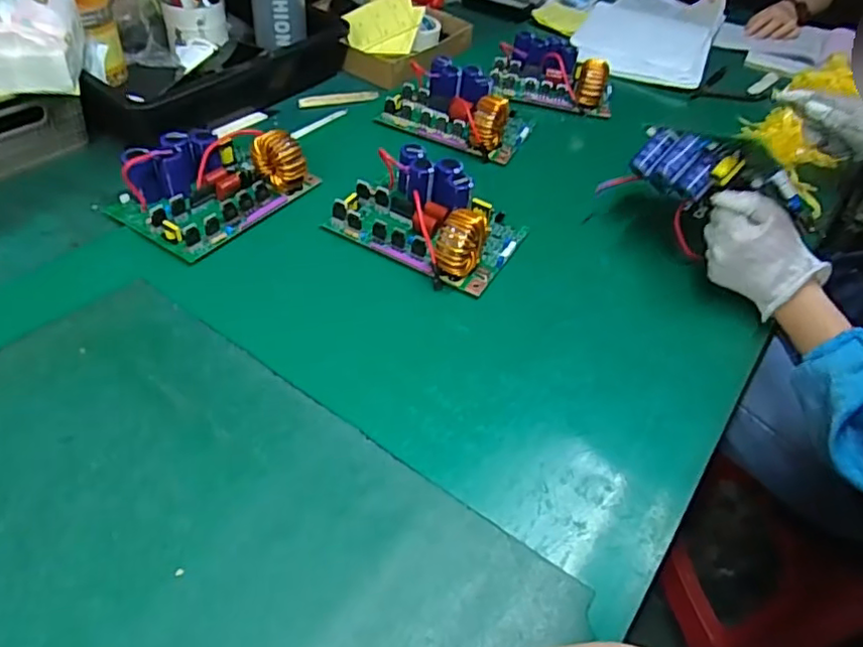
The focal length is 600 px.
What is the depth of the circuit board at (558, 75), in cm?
92.0
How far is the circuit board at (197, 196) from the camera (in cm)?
66.4
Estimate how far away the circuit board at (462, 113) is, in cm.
82.2
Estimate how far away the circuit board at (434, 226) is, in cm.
65.5
